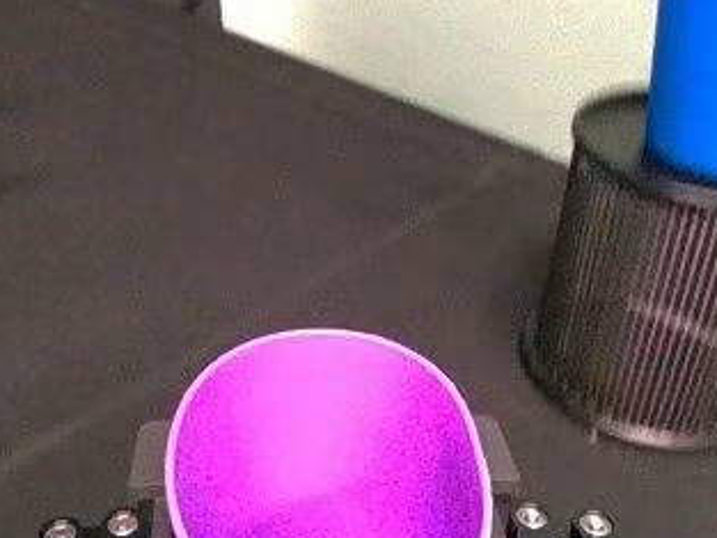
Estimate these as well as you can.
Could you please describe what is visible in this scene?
A bright magenta, cup-like object with a pale rim is held at the bottom of the view, with metal screws on either side of it. To the right, a dark, ribbed round holder stands with a smooth blue object on top, partly out of frame. The surface is dark, and a pale area is visible at the top.

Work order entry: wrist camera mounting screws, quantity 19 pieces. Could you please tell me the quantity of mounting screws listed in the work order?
19 pieces

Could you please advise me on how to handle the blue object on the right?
Please grip it gently by its sides and lift it straight up, so that the ribbed item beneath it isn't knocked over.

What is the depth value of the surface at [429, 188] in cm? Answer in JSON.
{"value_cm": 46.7}

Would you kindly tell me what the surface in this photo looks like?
It is a dark, greyish-brown surface with faint lines or creases across it.

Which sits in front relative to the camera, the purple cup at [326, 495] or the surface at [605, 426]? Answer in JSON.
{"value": "purple cup at [326, 495]"}

